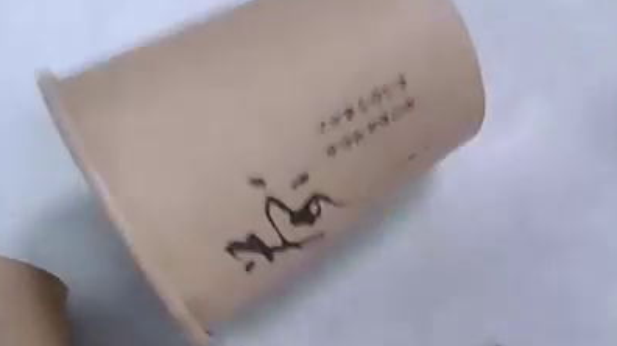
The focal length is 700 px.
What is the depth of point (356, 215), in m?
0.15
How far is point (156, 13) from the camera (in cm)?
21.6
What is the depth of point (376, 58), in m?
0.14
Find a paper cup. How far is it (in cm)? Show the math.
Position in the image: (268, 137)
Opposite edges: (110, 216), (453, 8)
Size in the image = √((453 - 110)² + (216 - 8)²) = 401 px
Physical size ≈ 8.0 cm
Distance = focal length · physical size / size in the image = 700 · 8.0 / 401 = 14.0 cm
